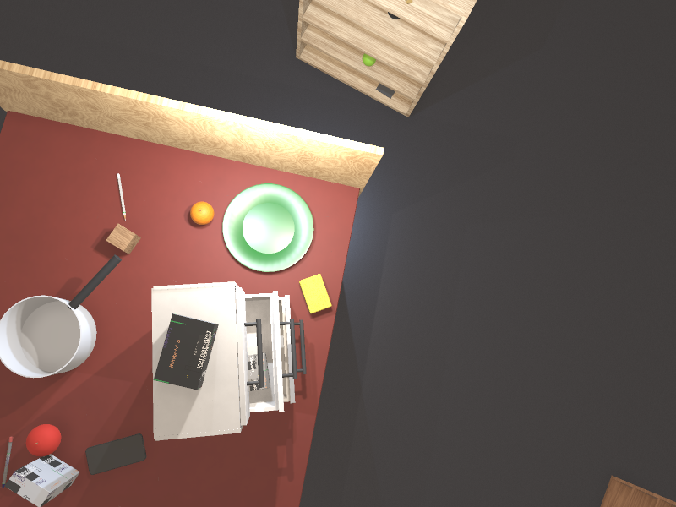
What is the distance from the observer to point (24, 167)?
1.428 metres

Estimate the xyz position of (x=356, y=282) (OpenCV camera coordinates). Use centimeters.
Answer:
(8.2, 13.2, 231.6)

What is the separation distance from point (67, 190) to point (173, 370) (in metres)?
0.779

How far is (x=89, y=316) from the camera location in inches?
53.63

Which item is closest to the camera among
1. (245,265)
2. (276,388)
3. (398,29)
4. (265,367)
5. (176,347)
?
(176,347)

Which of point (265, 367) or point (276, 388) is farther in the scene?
point (265, 367)

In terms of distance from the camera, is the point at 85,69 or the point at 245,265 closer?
the point at 245,265

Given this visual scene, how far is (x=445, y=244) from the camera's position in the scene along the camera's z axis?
2.393 m

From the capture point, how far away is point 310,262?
1477mm

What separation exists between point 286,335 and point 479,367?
1295 mm

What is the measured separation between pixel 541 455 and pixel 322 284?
151.3 centimetres

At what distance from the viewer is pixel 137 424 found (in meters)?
1.356

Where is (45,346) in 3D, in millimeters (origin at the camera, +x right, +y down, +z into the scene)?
(-776, 248, 1356)

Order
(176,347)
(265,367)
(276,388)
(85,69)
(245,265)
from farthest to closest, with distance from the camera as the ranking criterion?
(85,69)
(245,265)
(265,367)
(276,388)
(176,347)

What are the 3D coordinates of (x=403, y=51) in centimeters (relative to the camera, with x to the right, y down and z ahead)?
(27.7, -85.5, 216.3)

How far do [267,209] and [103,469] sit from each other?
81.1 cm

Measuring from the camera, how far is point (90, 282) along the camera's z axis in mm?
1276

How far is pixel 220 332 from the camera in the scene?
1.015 meters

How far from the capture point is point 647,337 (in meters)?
2.435

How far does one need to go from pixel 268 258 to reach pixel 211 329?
519 mm

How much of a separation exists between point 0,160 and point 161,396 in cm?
91.5

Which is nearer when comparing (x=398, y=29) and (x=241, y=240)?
(x=241, y=240)

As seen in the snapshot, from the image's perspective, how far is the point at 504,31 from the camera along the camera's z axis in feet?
8.560
